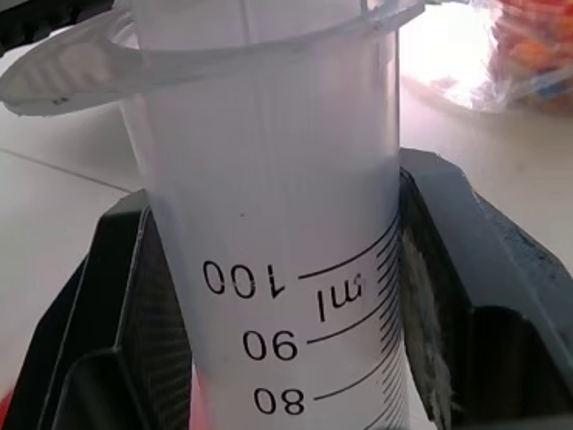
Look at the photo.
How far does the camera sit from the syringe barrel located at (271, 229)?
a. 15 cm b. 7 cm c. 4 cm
b. 7 cm
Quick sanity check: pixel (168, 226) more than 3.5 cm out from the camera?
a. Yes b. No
a. Yes
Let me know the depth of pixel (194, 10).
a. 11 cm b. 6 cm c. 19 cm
b. 6 cm
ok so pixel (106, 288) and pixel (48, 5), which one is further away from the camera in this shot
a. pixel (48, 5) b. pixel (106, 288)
a. pixel (48, 5)
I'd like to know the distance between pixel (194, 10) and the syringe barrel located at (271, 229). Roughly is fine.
3 cm
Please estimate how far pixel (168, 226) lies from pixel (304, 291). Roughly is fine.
2 cm
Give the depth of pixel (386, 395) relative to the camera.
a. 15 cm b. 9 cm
b. 9 cm
